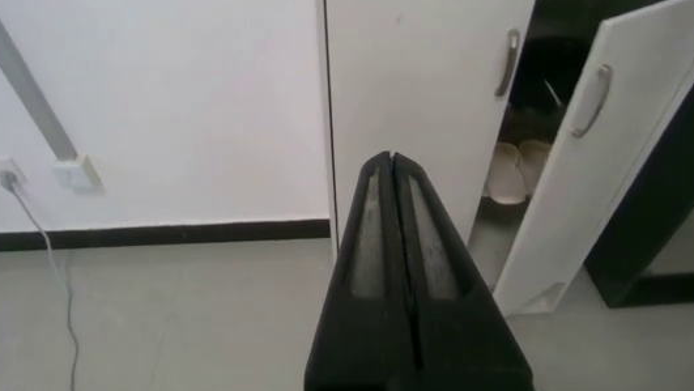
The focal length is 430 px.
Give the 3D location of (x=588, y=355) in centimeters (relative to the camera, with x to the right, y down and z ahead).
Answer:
(59.0, 38.9, 103.1)

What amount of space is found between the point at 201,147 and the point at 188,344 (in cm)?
47.6

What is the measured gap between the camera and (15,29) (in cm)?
78.9

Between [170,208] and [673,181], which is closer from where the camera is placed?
[673,181]

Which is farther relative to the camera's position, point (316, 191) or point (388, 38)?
point (316, 191)

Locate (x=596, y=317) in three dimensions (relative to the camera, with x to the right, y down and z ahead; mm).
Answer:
(645, 314, 1090)

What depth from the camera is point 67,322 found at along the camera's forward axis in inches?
42.68

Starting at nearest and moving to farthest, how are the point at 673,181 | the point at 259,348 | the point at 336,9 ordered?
the point at 336,9, the point at 673,181, the point at 259,348

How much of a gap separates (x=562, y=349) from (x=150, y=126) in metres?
1.103

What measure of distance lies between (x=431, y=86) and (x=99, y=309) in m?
1.013

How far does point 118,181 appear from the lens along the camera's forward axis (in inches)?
41.68

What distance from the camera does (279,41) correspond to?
0.830 m

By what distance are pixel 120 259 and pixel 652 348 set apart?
4.611ft

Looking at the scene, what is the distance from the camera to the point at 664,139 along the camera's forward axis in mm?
849

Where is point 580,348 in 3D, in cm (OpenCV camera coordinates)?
(57.5, 37.6, 104.0)

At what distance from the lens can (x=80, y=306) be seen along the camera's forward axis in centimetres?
110.9

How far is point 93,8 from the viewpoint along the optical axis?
76.9 centimetres

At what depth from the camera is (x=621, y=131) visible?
0.629 meters

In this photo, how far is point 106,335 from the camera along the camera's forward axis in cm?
106.0

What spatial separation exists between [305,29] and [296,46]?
4.7cm

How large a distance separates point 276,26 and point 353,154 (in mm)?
338

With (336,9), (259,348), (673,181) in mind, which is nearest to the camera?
(336,9)
